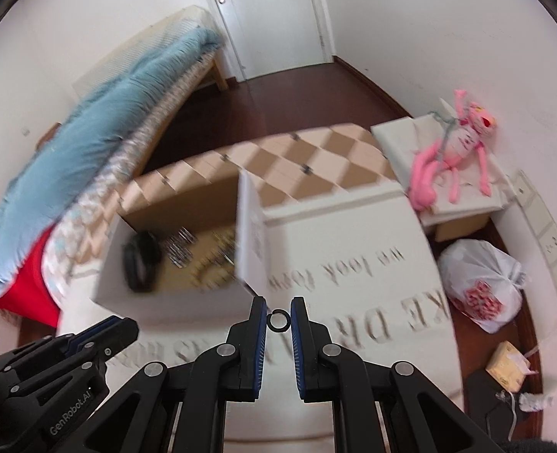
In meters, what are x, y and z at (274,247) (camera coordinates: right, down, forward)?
(-0.005, 0.023, 0.260)

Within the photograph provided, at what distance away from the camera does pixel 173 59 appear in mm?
905

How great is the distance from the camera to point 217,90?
201.4 cm

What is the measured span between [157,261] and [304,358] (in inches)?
10.54

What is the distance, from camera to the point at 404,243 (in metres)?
0.225

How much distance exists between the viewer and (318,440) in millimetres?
135

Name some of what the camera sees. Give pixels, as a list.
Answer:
- ring (278, 320)

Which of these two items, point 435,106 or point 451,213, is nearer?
point 451,213

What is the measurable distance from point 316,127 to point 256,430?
1.295 m

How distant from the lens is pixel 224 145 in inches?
51.06

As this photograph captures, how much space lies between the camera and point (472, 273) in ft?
1.469

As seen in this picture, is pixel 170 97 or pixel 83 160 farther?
pixel 170 97

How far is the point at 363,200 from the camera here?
26.9cm

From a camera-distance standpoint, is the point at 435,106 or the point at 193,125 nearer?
the point at 435,106

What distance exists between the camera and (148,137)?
68.9 centimetres

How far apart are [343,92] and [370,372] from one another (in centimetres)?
172.7

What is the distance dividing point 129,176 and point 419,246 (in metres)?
0.710

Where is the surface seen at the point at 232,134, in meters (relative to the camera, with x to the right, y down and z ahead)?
(-0.281, -0.569, 1.360)
